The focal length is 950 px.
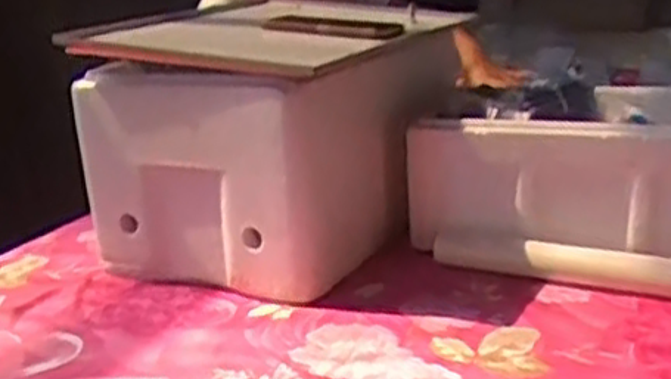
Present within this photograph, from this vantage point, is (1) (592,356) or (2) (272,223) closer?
(1) (592,356)

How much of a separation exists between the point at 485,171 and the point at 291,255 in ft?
0.767

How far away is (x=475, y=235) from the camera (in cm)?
100.2

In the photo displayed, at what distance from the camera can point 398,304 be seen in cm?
95.9

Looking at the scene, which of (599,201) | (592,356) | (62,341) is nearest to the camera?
(592,356)

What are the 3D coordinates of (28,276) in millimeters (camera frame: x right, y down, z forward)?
(-341, 97, 1045)

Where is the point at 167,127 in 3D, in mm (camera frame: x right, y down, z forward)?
(-168, -62, 946)

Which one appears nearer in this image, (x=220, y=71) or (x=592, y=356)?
(x=592, y=356)

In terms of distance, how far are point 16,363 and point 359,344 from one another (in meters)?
0.309

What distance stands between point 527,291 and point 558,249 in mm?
51

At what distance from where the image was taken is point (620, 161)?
0.975 metres

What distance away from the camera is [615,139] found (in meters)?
0.964

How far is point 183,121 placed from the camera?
3.067ft

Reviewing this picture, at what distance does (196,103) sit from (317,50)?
18.4cm

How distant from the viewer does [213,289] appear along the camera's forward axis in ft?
3.238

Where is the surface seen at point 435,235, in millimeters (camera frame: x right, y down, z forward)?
(108, 49, 1018)

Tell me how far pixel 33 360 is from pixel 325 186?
1.052 ft

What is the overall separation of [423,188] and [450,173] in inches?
1.32

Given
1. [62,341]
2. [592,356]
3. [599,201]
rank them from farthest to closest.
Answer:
[599,201], [62,341], [592,356]

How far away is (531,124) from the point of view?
0.999m

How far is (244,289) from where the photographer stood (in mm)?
961

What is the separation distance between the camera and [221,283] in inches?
38.74
